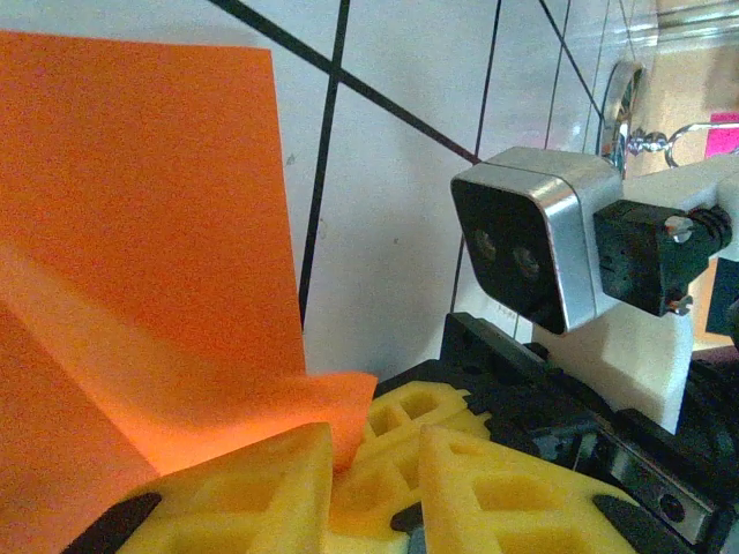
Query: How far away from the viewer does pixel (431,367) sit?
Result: 14.8 cm
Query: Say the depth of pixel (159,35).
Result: 8.8 cm
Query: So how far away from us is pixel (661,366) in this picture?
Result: 11.9 cm
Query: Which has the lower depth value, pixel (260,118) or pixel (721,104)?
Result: pixel (260,118)
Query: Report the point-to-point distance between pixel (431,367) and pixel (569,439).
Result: 4.6 cm
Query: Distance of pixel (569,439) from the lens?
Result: 11.6 cm
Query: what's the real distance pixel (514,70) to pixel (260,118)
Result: 17.1 cm
